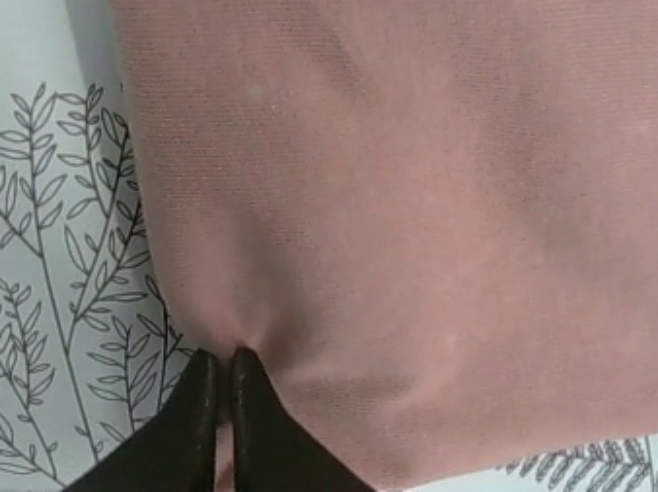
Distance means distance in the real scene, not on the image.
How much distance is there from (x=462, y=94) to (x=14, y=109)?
7.6 centimetres

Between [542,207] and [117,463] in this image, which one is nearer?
[117,463]

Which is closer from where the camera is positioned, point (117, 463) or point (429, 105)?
point (117, 463)

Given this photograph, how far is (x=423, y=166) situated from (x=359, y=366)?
0.132 ft

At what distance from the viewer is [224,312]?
0.139 m

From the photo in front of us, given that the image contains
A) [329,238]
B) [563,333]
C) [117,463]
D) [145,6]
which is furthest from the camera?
[563,333]

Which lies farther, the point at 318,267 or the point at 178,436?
the point at 318,267

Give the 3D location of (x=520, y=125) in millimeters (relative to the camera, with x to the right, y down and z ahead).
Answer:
(33, -21, 138)

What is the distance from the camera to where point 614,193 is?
14.7 centimetres

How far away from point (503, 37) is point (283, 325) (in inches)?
2.46

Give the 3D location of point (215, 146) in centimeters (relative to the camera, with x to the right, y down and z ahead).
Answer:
(-1.9, -1.6, 12.6)

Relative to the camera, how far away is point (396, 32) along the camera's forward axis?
12.6 cm

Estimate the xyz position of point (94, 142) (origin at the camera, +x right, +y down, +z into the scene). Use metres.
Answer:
(-0.041, -0.018, 0.130)

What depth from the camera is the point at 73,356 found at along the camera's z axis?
143 millimetres

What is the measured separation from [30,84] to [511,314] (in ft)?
0.324

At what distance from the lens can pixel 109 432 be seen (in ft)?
0.494

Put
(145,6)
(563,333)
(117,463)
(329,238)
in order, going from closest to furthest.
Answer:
1. (117,463)
2. (145,6)
3. (329,238)
4. (563,333)

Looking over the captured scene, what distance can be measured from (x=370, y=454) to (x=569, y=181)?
66mm

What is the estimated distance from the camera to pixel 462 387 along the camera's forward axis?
157 mm

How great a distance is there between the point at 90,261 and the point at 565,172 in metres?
0.087

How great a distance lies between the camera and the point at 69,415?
14.7cm

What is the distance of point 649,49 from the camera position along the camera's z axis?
13.7 cm

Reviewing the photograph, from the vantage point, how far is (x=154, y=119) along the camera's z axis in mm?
123
